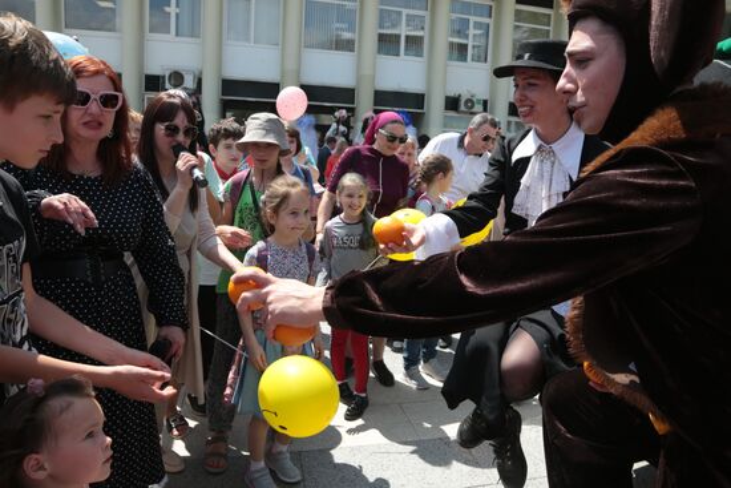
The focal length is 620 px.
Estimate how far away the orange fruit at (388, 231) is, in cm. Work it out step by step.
Opposite edges: (372, 230), (404, 230)
True span: about 15.4 cm
Span in pixels = 404 - 372 = 32 px
Depth = focal length * true span / span in pixels = 620 * 15.4 / 32 = 298.4 cm
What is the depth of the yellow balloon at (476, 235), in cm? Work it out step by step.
Opposite edges: (466, 197), (477, 243)
True span: about 29.8 cm
Span in pixels = sqrt((477 - 466)^2 + (243 - 197)^2) = 47 px
Depth = focal length * true span / span in pixels = 620 * 29.8 / 47 = 393.1 cm
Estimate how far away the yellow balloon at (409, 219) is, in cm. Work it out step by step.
Opposite edges: (406, 208), (406, 260)
True span: about 28.5 cm
Span in pixels = 260 - 208 = 52 px
Depth = focal length * true span / span in pixels = 620 * 28.5 / 52 = 339.8 cm
